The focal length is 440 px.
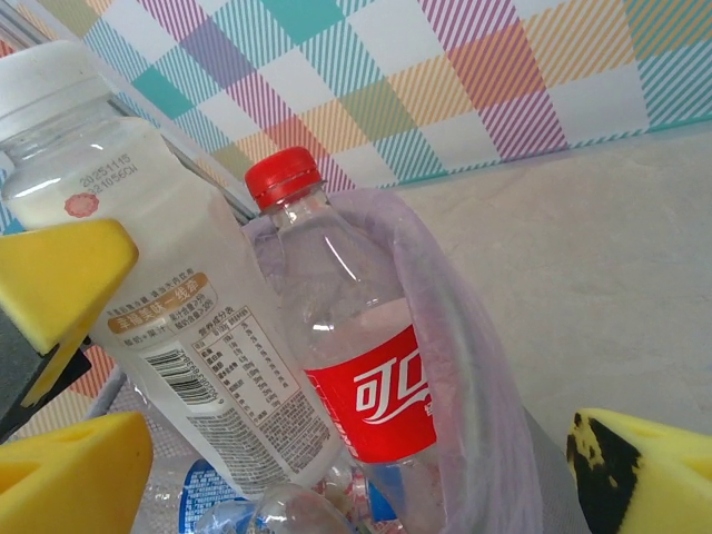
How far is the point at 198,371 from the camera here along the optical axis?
0.16 meters

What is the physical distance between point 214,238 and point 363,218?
0.230 ft

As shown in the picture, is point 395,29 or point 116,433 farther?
point 395,29

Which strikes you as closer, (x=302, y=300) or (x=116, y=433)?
(x=116, y=433)

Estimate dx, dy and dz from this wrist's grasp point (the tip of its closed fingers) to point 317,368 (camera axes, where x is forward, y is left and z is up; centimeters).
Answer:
(8.4, 1.5, -0.5)

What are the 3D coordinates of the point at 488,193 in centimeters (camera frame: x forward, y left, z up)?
(57.1, -18.1, 9.9)

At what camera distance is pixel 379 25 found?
502 millimetres

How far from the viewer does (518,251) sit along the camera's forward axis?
49.2 centimetres

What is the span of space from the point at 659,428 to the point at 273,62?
63.5 cm

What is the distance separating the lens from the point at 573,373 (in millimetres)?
386

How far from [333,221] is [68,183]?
9.9cm

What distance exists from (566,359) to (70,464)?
16.13 inches

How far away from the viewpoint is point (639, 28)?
0.41 m

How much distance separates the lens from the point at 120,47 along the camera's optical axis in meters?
0.68

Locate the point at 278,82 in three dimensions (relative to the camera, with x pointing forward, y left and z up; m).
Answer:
(0.631, 0.105, 0.269)

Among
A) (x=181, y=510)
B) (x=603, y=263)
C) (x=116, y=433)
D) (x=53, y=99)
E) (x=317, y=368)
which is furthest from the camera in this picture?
(x=603, y=263)

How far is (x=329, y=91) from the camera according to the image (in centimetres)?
61.4

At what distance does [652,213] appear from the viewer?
1.389ft

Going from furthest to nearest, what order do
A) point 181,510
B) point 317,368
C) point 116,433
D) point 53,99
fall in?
point 181,510 > point 317,368 > point 53,99 > point 116,433

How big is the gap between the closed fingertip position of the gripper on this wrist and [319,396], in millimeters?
96

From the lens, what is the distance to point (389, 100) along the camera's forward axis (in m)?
0.59

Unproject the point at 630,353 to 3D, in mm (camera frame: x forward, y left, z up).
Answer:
(368, -238, -72)

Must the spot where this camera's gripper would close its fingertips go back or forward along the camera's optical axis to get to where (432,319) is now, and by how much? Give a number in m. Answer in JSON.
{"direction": "forward", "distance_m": 0.056}

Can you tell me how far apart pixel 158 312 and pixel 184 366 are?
25 millimetres

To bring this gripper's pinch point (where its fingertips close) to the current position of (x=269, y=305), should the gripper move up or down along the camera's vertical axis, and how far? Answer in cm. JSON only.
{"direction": "up", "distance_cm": 2.0}

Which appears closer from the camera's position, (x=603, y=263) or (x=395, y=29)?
(x=603, y=263)
